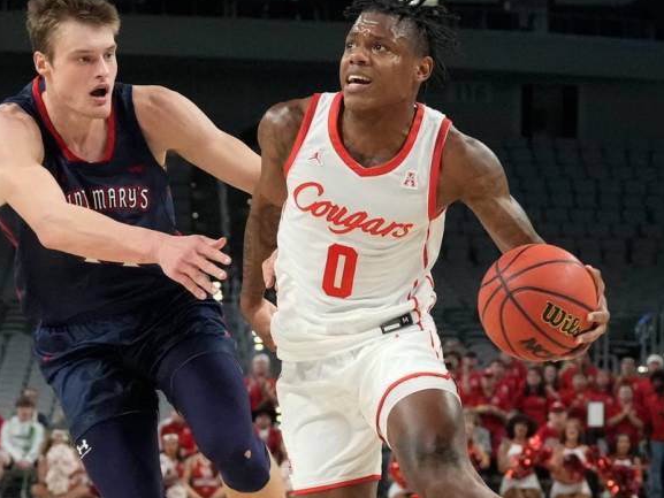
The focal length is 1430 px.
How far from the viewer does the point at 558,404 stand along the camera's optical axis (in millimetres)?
12619

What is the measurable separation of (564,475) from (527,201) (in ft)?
36.4

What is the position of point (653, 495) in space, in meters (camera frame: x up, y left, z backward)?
(-2.30, -2.99, -13.30)

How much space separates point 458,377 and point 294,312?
8.88 meters

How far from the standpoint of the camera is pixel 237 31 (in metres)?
23.4

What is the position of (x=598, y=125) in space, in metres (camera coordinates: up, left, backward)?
(2.27, -4.92, -26.29)

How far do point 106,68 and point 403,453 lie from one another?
66.7 inches

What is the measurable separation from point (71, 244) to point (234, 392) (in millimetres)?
864

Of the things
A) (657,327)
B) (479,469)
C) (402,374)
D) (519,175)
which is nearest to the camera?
(402,374)

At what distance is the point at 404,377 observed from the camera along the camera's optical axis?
4.79m

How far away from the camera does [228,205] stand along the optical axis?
76.7 ft

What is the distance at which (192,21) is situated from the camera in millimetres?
23380

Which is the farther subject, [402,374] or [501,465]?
[501,465]

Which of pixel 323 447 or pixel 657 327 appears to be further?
pixel 657 327

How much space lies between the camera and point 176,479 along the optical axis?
12166mm

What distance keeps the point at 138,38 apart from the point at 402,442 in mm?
19304

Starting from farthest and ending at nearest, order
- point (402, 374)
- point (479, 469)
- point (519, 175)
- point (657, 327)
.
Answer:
point (519, 175) > point (657, 327) > point (479, 469) > point (402, 374)

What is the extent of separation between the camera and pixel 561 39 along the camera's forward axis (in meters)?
23.9

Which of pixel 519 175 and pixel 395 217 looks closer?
pixel 395 217

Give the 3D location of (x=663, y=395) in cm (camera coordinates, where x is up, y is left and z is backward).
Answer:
(-142, -322, -1384)

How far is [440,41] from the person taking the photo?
5243 mm

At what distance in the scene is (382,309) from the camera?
5.01 m

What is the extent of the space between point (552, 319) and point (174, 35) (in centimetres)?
1927
